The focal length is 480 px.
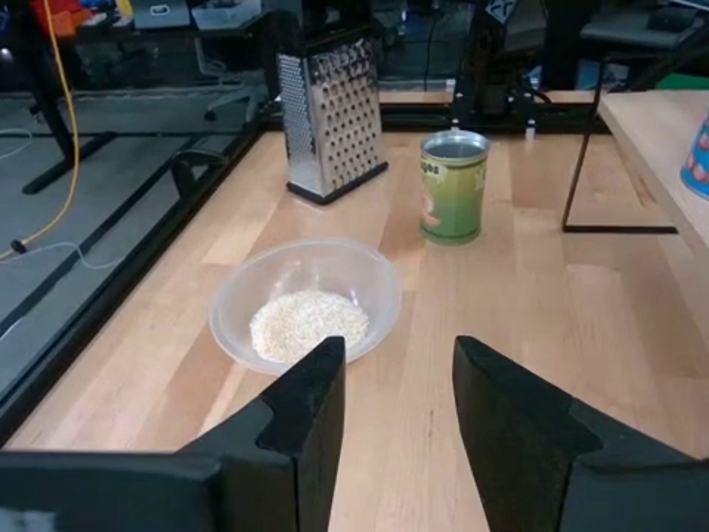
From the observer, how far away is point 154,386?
1.285 feet

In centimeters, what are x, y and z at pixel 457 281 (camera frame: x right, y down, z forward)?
(9.9, 1.5, 46.1)

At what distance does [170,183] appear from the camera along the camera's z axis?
100.61 inches

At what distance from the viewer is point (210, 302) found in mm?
468

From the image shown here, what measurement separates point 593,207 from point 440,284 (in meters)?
0.219

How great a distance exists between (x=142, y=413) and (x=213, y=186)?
1.153 feet

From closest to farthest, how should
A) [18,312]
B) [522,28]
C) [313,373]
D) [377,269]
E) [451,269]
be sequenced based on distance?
[313,373] < [377,269] < [451,269] < [522,28] < [18,312]

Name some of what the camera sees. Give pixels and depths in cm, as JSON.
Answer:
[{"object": "grain bowl", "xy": [307, 308], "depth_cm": 43.2}, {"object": "upright metal grater", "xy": [331, 118], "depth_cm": 55.4}]

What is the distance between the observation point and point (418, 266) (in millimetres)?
485

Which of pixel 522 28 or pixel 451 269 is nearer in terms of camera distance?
pixel 451 269

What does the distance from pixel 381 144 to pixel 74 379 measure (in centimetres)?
44.3

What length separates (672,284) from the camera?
1.424 ft

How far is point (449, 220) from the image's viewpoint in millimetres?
490

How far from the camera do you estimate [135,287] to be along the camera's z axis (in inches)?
19.53

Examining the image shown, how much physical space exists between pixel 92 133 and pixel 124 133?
0.246m

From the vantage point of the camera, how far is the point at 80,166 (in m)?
2.835

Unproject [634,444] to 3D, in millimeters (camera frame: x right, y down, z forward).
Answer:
(36, 23, 60)

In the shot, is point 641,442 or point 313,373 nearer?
point 641,442
